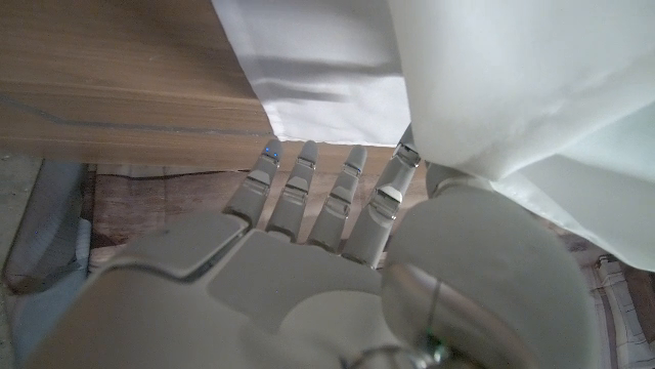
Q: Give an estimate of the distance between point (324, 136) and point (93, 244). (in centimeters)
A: Best guess: 53.0 cm.
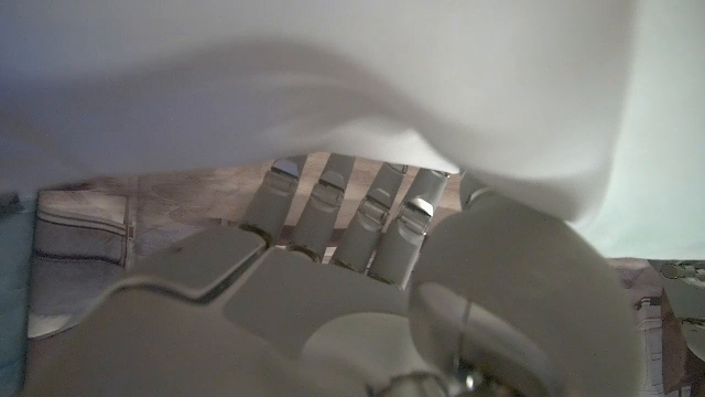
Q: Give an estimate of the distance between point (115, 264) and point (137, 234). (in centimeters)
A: Best guess: 7.1 cm.
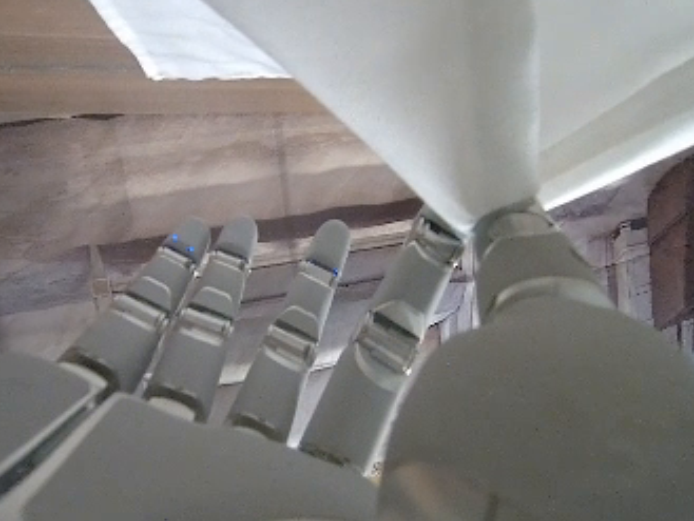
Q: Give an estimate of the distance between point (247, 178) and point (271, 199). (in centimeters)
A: Best guess: 4.7 cm.
